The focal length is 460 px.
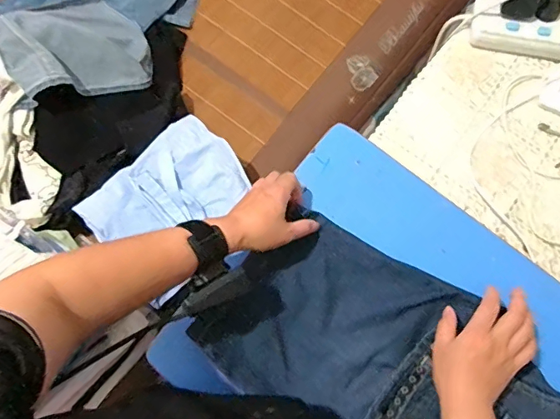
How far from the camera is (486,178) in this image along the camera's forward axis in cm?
61.8

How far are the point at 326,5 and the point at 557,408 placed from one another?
917 millimetres

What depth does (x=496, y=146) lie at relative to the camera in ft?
2.059

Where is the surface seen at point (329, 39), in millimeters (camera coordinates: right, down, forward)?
(114, -377, 1058)

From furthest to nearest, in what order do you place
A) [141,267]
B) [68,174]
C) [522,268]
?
[68,174] > [522,268] > [141,267]

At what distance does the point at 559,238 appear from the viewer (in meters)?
0.593

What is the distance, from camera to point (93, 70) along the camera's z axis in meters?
0.963

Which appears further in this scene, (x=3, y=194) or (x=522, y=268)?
(x=3, y=194)

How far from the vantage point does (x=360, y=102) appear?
41.06 inches

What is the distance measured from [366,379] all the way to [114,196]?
1.771ft

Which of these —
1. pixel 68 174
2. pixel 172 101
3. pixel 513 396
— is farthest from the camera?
pixel 172 101

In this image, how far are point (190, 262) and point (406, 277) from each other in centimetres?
26.9

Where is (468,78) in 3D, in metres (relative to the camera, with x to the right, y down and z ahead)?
(0.268, -0.183, 0.653)

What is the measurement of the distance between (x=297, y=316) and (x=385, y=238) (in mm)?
151

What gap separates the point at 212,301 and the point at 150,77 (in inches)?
27.30

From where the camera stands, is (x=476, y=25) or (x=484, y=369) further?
(x=476, y=25)

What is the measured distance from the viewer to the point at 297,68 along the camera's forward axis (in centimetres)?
104.4

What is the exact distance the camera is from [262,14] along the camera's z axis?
108.2 centimetres

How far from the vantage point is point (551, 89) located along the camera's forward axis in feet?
2.051

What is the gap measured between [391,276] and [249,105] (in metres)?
0.615

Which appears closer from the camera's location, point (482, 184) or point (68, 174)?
point (482, 184)

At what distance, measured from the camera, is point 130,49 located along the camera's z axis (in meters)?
1.008

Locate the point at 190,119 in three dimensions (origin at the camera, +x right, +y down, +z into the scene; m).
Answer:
(-0.169, -0.171, 0.924)
